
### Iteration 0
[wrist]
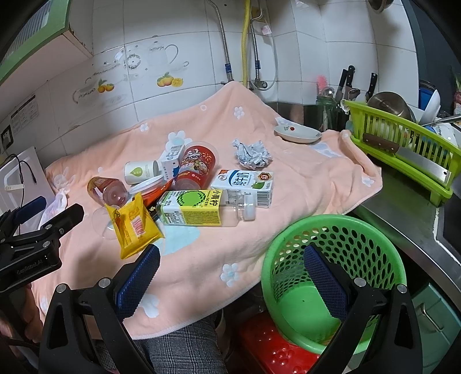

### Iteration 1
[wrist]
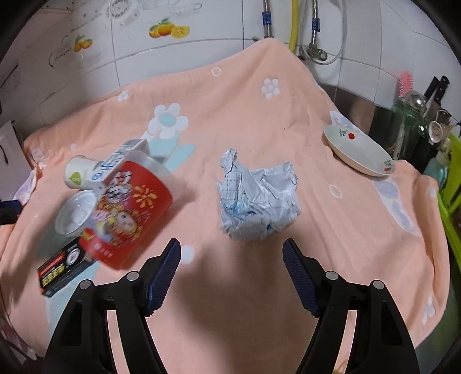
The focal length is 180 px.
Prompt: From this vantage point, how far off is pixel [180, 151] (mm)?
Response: 327

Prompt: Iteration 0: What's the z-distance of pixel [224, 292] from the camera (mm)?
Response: 258

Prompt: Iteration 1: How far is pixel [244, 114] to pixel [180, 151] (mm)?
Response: 153

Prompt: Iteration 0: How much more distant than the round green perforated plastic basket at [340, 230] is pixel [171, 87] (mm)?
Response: 232

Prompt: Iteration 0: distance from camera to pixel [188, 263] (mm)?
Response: 238

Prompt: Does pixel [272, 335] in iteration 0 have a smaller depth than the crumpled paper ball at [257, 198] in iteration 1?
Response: No.

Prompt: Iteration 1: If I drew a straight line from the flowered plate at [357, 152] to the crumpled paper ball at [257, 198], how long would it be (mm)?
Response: 296

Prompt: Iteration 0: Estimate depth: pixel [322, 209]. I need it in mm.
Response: 325

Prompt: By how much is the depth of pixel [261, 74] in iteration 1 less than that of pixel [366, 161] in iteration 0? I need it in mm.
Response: 51

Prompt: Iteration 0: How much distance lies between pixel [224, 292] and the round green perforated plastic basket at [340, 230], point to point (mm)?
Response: 259

